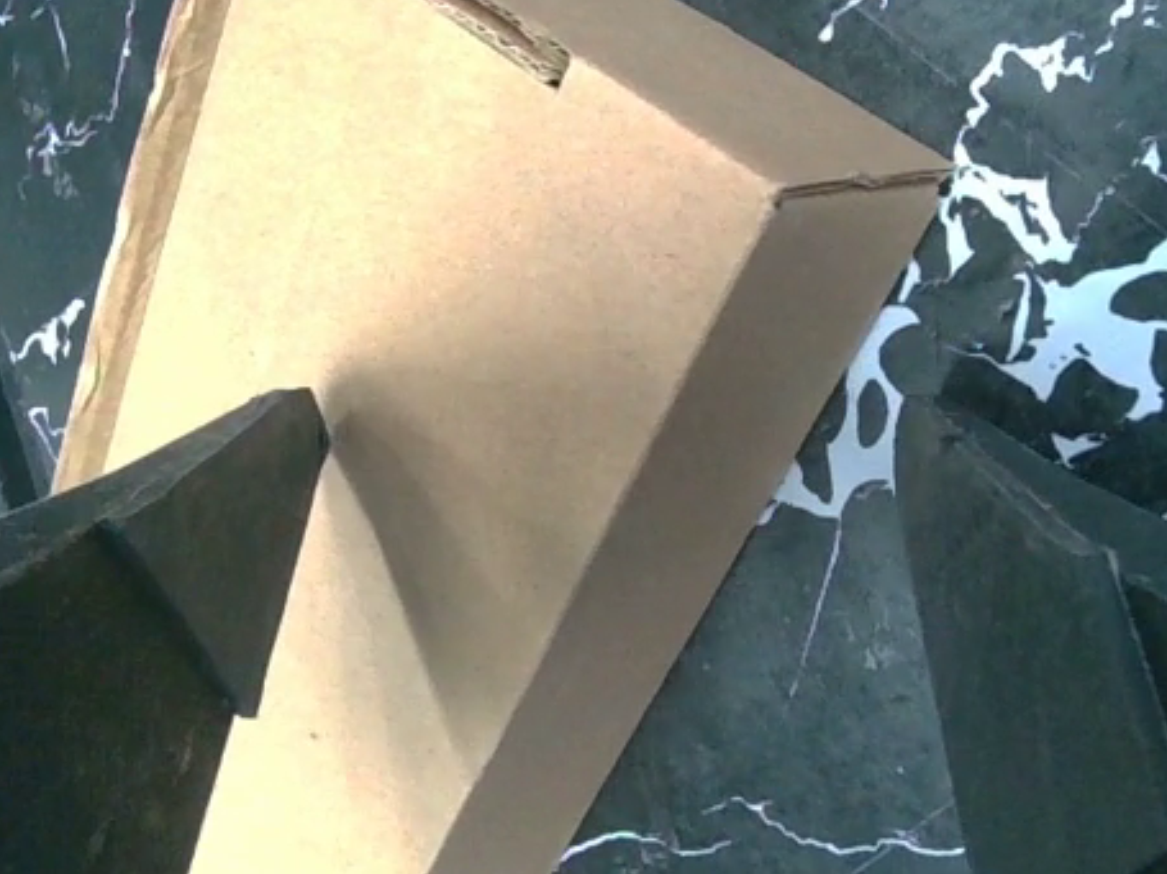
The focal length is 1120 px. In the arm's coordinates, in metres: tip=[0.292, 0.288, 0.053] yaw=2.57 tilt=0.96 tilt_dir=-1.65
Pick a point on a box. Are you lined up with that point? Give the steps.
Box: pixel (506, 211)
Where the gripper would land if it went straight down: (597, 417)
Offset right in the picture ≈ 0.002 m
Offset up in the picture ≈ 0.027 m
Picture right, in the arm's axes = (cos(yaw), sin(yaw)) = (cos(2.57), sin(2.57)) = (-0.841, 0.541)
Picture up, in the arm's axes = (-sin(yaw), cos(yaw)) = (-0.541, -0.841)
Move = offset right × picture right + offset up × picture up = 0.002 × (-0.841, 0.541) + 0.027 × (-0.541, -0.841) = (-0.016, -0.022) m
Goal = tip + move = (0.292, 0.288) + (-0.016, -0.022) = (0.276, 0.266) m
Length of the move = √((-0.016)² + (-0.022)²) = 0.027 m
Lined up (within 0.02 m)? 0.027 ≥ 0.02, so no
